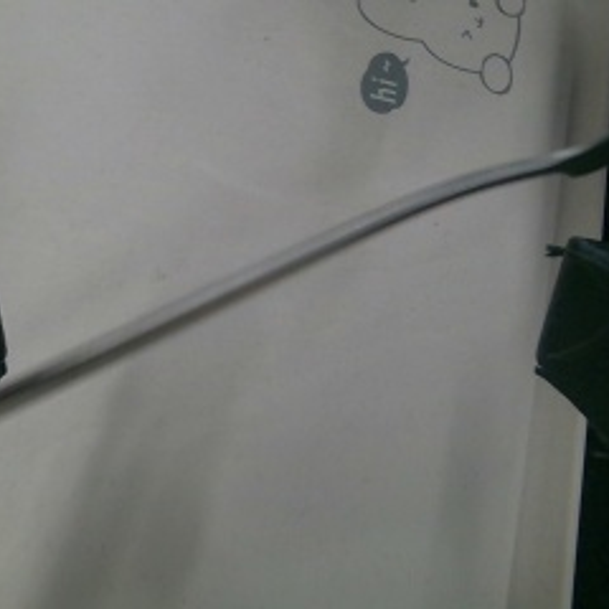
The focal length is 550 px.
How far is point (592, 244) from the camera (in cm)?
8.0
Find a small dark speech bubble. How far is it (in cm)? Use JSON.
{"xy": [384, 82], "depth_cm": 21.4}
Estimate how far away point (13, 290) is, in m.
0.164
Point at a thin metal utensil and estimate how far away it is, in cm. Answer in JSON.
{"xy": [52, 376], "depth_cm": 15.6}
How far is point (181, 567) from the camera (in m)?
0.143
